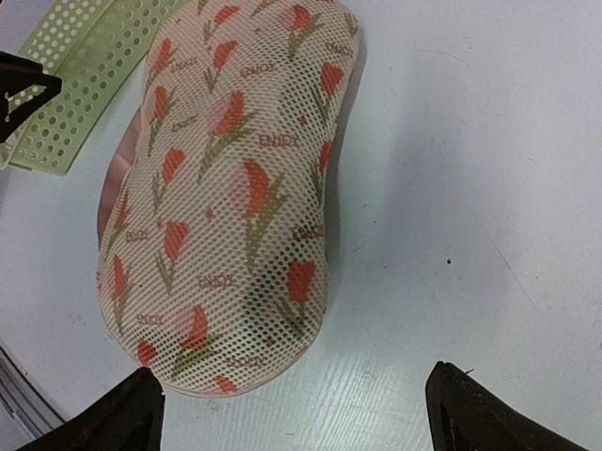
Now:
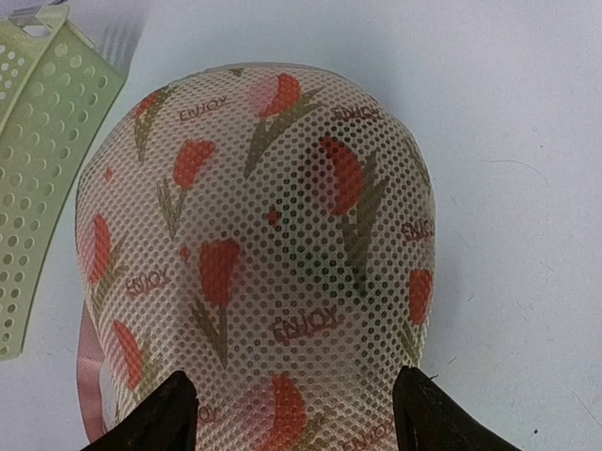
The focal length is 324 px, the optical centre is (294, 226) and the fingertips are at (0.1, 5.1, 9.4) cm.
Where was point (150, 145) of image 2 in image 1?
[205, 8]
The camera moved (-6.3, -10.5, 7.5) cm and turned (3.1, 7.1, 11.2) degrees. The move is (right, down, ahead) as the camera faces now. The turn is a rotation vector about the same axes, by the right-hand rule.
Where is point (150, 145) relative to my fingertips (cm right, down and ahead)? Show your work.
Same point in image 1: (205, 8)
Lens distortion: too large to triangulate
Depth ≈ 12.7 cm
Right of the camera ≈ -6.2 cm
Down from the camera ≈ -3.5 cm
From the fingertips = (right, down, depth) - fingertips = (-6.2, -3.5, 12.7) - (0.1, 5.1, 9.4) = (-6.3, -8.6, 3.3) cm
Would the fingertips close on that exact spot? no
